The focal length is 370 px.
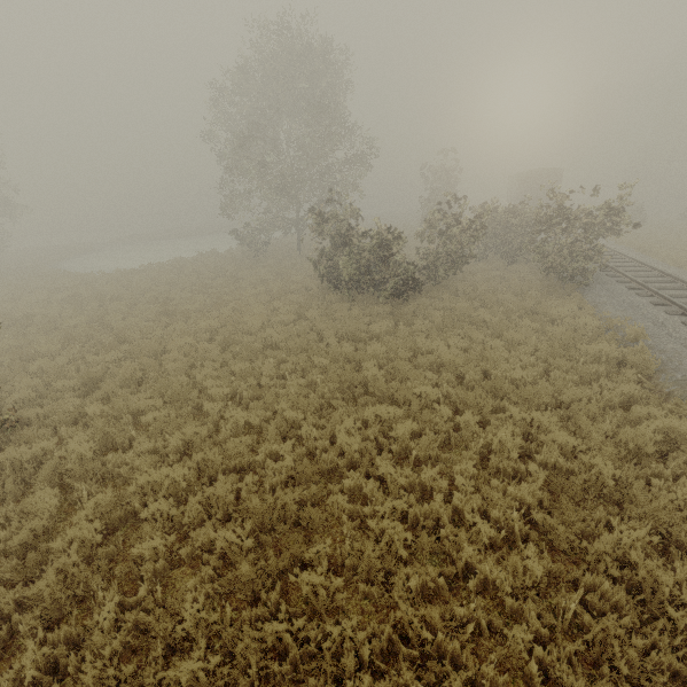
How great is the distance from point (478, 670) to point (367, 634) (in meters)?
1.23

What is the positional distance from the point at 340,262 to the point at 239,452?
9564 mm

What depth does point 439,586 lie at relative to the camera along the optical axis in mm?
4719

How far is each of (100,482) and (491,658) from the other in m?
7.01

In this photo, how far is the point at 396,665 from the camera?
401 centimetres

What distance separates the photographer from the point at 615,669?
157 inches

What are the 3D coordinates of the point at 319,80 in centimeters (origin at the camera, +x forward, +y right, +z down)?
(2146, -144, -1551)

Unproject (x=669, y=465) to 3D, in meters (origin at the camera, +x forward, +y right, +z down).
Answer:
(6.32, 5.52, 2.06)

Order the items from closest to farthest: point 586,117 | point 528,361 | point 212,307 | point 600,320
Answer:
1. point 528,361
2. point 600,320
3. point 212,307
4. point 586,117

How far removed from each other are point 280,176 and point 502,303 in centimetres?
1638

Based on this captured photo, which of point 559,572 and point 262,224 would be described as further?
point 262,224

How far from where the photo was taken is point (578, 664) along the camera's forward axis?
13.3 feet

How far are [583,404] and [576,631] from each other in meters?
4.45

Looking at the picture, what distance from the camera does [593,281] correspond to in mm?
14911

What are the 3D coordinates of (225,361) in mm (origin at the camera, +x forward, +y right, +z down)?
(11177, -3617, 552)

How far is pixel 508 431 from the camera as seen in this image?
6809 mm

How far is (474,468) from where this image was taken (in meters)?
6.29

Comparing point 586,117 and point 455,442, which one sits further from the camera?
point 586,117

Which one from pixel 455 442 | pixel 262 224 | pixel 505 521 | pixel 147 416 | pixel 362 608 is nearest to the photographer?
pixel 362 608

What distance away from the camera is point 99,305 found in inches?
736

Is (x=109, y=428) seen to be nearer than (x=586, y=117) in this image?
Yes

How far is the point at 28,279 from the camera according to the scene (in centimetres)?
2658
